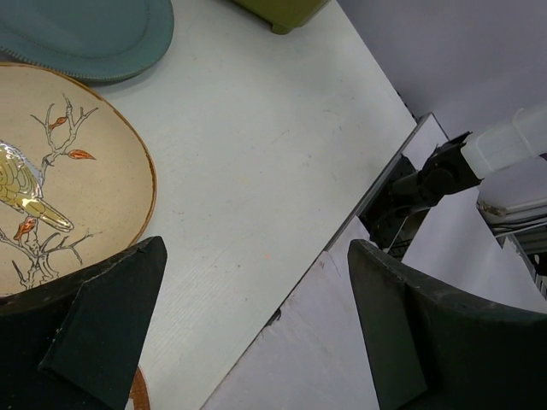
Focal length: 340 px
**Question:** Which way should I jog the tool to line it up with the tan bird plate at (79,174), left or right?
**Answer:** left

**Question:** How much space is there between your fingertips and the plain teal plate at (91,40)? Report lengths in metres. Roughly is fine. Leave out the unit.
**Answer:** 0.32

**Question:** How far ahead of the fingertips is the tan bird plate at (79,174), measured along the gripper's pointing direction? Report lengths in metres. Roughly is fine. Leave out the unit.
**Answer:** 0.13

